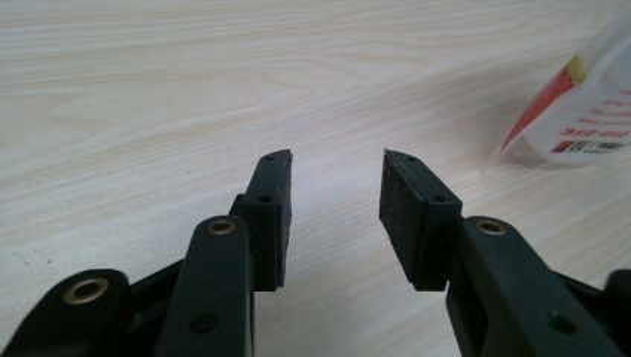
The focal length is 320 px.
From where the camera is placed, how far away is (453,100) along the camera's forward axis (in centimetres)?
20.1

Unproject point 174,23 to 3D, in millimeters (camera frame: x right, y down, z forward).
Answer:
(-83, -92, 191)

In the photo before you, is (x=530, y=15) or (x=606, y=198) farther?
(x=530, y=15)

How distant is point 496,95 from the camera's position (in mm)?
213

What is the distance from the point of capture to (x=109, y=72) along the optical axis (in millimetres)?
161

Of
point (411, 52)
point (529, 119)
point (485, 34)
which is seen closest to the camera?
point (529, 119)

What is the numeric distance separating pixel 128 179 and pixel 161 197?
16 mm

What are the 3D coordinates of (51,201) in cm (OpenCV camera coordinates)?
(-10.1, 0.9, 12.3)

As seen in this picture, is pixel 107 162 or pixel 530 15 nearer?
pixel 107 162

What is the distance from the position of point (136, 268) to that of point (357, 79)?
5.95 inches

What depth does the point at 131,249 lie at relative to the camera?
11.8cm

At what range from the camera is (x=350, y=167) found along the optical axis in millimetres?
158

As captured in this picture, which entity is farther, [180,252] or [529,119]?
[529,119]

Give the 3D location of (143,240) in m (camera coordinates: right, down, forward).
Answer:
(-0.064, 0.023, 0.121)

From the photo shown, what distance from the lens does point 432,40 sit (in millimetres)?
234

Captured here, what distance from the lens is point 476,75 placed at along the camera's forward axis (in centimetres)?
22.2

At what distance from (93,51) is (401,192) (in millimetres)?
174

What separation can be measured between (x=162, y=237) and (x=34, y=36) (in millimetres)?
135

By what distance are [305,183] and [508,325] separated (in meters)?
0.104

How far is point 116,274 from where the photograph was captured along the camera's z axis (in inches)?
2.39

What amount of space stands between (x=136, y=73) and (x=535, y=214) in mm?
217

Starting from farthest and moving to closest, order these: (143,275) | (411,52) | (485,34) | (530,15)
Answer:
(530,15)
(485,34)
(411,52)
(143,275)

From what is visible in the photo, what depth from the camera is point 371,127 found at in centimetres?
17.5
